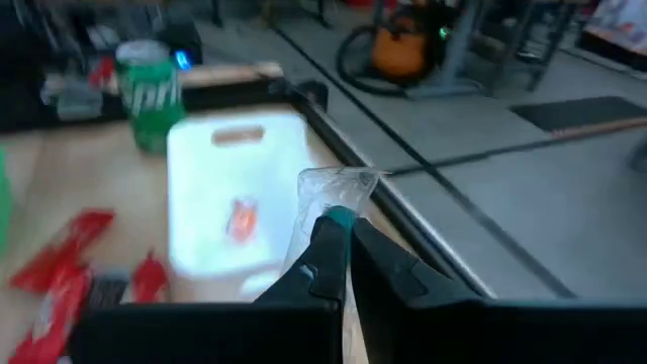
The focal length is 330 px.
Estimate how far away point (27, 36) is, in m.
0.379
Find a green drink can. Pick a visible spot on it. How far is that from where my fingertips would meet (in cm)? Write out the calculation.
Where the fingertips would meet: pixel (352, 234), depth ≈ 10.9 cm
Green drink can: pixel (147, 71), depth ≈ 34.7 cm
Ahead = object depth - fingertip depth = 34.7 - 10.9 = 23.8 cm
Right of the fingertips ≈ -19.5 cm
Down from the fingertips ≈ -13.3 cm
Straight-line distance = √(ahead² + right² + down²) = √(23.8² + (-19.5)² + (-13.3)²) = 33.5 cm
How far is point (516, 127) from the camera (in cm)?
244.6
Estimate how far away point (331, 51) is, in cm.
322.6
